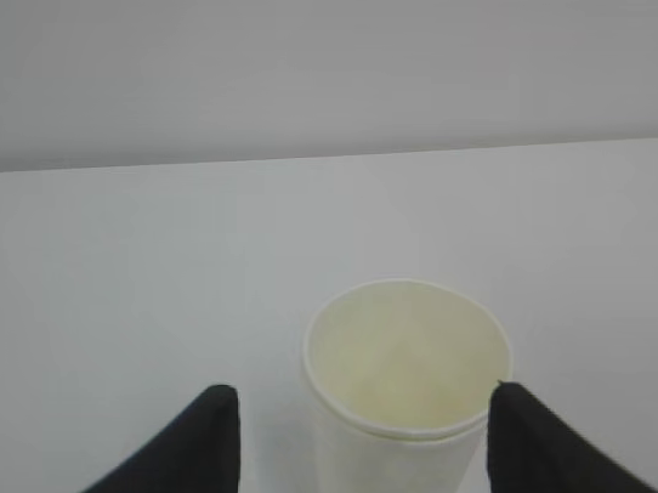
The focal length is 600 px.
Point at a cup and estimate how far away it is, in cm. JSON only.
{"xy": [406, 358], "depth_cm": 23.3}
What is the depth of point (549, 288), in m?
0.359
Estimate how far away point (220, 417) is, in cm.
10.4
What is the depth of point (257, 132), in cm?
47.9
